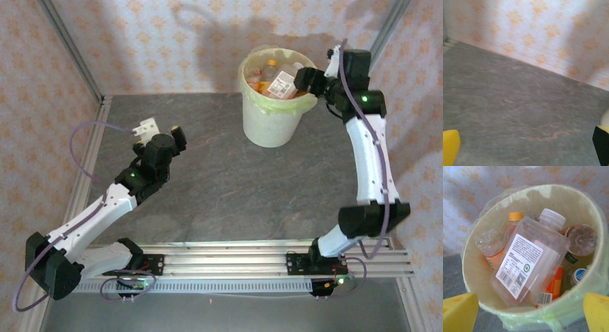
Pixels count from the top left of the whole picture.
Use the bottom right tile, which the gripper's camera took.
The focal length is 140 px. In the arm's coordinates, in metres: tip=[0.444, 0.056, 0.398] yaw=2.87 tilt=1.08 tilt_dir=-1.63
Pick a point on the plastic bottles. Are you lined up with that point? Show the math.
Plastic bottles: at (554, 285)
Spot straight below the gripper: (563, 317)
Offset right in the image ~ -0.010 m
Offset up in the image ~ 0.052 m
Image right, in the arm's axes = (cos(yaw), sin(yaw)) = (cos(2.87), sin(2.87)) = (-0.963, 0.268)
Image up, in the arm's axes = (-sin(yaw), cos(yaw)) = (-0.268, -0.963)
Move = offset right * image right + offset up * image up = -0.010 * (-0.963, 0.268) + 0.052 * (-0.268, -0.963) = (-0.004, -0.053) m
Goal = tip + move = (0.444, 0.056) + (-0.004, -0.053) = (0.440, 0.003) m
Length of the move = sqrt((-0.004)**2 + (-0.053)**2) = 0.053 m
Lined up (within 0.02 m)? 0.053 >= 0.02, so no
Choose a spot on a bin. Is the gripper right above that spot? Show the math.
Bin: at (473, 266)
Spot straight below the gripper: (563, 317)
Offset right in the image ~ -0.166 m
Offset up in the image ~ 0.099 m
Image right, in the arm's axes = (cos(yaw), sin(yaw)) = (cos(2.87), sin(2.87)) = (-0.963, 0.268)
Image up, in the arm's axes = (-sin(yaw), cos(yaw)) = (-0.268, -0.963)
Move = offset right * image right + offset up * image up = -0.166 * (-0.963, 0.268) + 0.099 * (-0.268, -0.963) = (0.133, -0.140) m
Goal = tip + move = (0.444, 0.056) + (0.133, -0.140) = (0.577, -0.084) m
Length of the move = sqrt(0.133**2 + (-0.140)**2) = 0.193 m
Lined up (within 0.02 m)? 0.193 >= 0.02, so no
